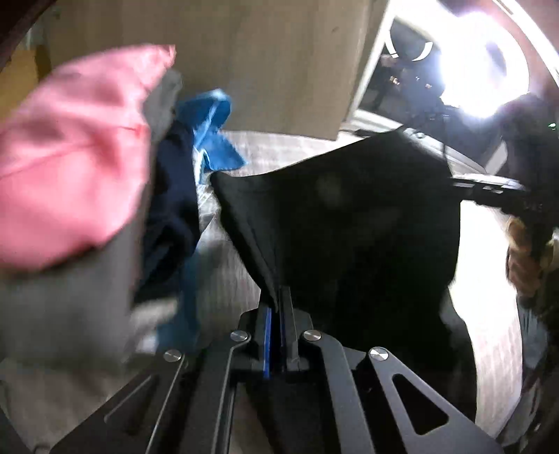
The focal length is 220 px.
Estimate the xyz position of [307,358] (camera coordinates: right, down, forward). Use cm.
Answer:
(1.0, 4.2, 6.3)

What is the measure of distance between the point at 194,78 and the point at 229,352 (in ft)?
1.127

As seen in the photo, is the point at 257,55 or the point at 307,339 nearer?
the point at 307,339

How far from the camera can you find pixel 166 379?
4.7 centimetres

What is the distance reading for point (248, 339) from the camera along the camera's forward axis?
7.1 centimetres

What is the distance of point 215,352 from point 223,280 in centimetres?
12.4

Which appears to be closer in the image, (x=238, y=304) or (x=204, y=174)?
(x=238, y=304)

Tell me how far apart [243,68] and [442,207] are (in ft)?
1.012

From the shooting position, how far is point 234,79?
0.255 meters

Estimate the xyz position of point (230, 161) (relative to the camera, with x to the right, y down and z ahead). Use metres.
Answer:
(-0.064, -0.099, 0.273)

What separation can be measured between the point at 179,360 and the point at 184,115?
0.283m

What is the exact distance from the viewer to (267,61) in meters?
0.241

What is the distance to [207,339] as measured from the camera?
0.491 ft

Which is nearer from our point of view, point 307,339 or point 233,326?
point 307,339

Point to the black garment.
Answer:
(349, 223)

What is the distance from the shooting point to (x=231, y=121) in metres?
0.305

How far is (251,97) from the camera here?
0.282m

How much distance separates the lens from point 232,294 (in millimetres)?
177
